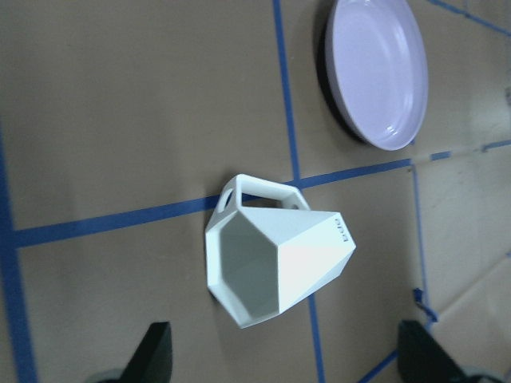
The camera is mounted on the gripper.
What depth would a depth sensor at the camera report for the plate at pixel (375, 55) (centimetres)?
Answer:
Its depth is about 44.6 cm.
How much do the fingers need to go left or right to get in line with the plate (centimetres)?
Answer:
For the plate: 13.0 cm to the right.
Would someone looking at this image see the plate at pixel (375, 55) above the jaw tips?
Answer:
Yes.
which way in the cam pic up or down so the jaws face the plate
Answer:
That's a move up.
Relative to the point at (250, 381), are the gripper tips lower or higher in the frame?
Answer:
In the frame, the gripper tips appear higher than the point at (250, 381).
